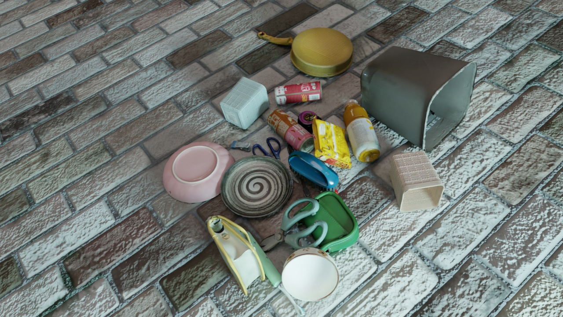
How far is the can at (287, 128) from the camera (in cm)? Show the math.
Opposite edges: (270, 113), (312, 150)
Real size across the line of sight ≈ 14.8 cm
Apparent size = √((312 − 270)² + (150 − 113)²) = 56 px
Focal length ≈ 400 px
Depth = focal length × real size / apparent size = 400 × 14.8 / 56 = 105.7 cm
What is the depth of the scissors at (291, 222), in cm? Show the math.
Opposite edges: (308, 197), (266, 251)
Real size across the line of sight ≈ 15.1 cm
Apparent size = √((308 − 266)² + (251 − 197)²) = 68 px
Depth = focal length × real size / apparent size = 400 × 15.1 / 68 = 88.8 cm
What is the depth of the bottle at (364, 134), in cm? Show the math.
Opposite edges: (349, 99), (370, 162)
Real size across the line of sight ≈ 17.1 cm
Apparent size = √((370 − 349)² + (162 − 99)²) = 66 px
Depth = focal length × real size / apparent size = 400 × 17.1 / 66 = 103.6 cm
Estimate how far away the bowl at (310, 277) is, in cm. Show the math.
Opposite edges: (281, 274), (339, 274)
Real size across the line of sight ≈ 11.7 cm
Apparent size = 339 − 281 = 58 px
Depth = focal length × real size / apparent size = 400 × 11.7 / 58 = 80.7 cm
